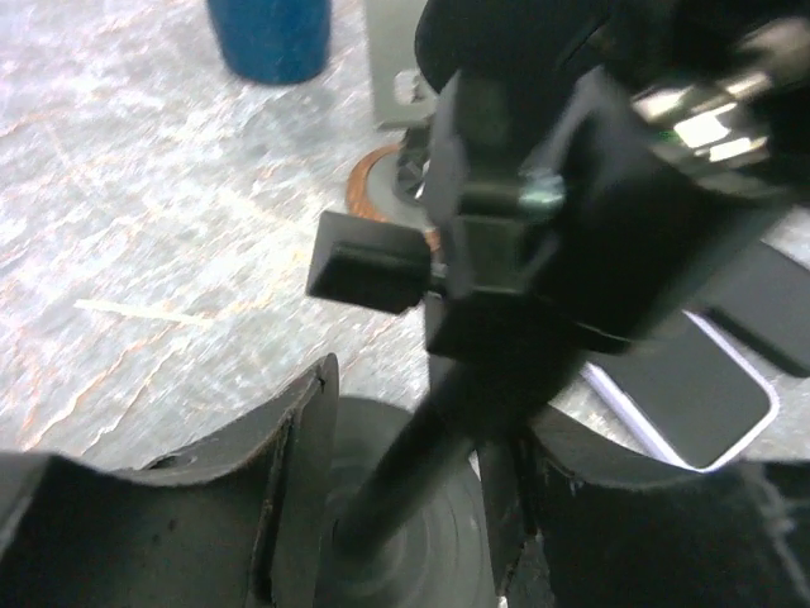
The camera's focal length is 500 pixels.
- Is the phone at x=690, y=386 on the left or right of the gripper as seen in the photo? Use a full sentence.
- Aligning the TCP with the phone at x=690, y=386 requires a shift to the right.
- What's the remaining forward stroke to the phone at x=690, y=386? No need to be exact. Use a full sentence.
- The along-axis distance from the fingertips to the phone at x=690, y=386 works out to 5 cm.
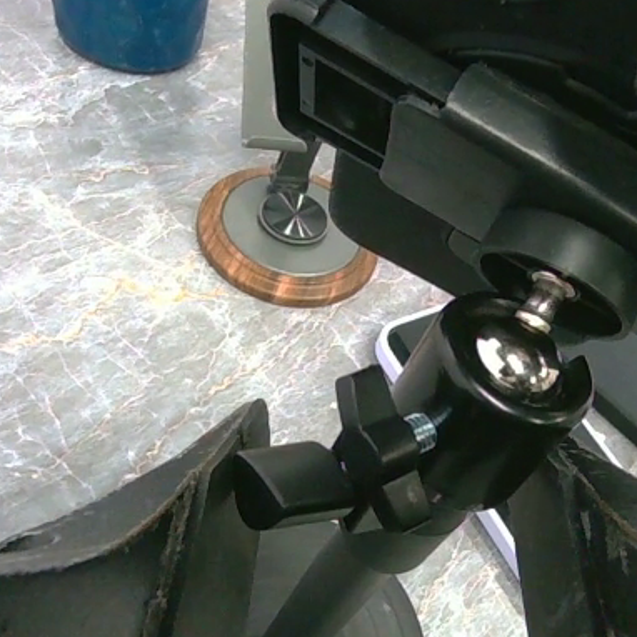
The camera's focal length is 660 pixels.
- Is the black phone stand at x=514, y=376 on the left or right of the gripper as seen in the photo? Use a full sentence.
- Aligning the TCP with the black phone stand at x=514, y=376 requires a shift to the right.
